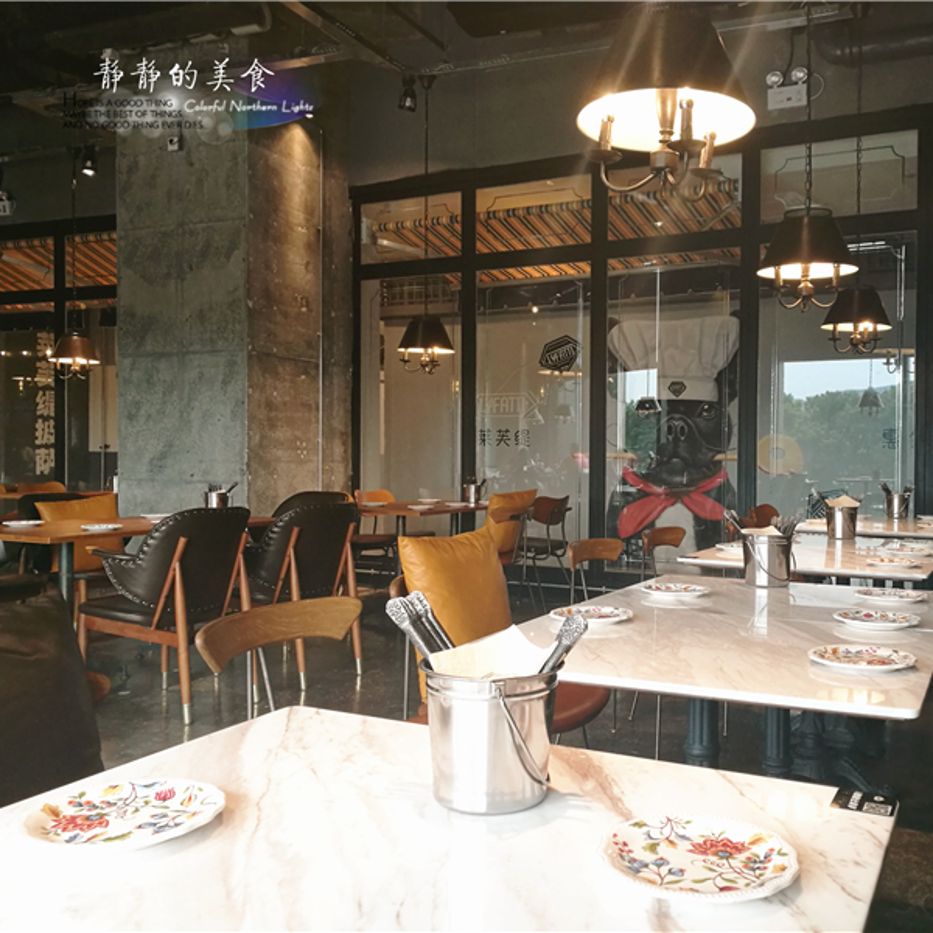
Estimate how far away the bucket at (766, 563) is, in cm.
243.0
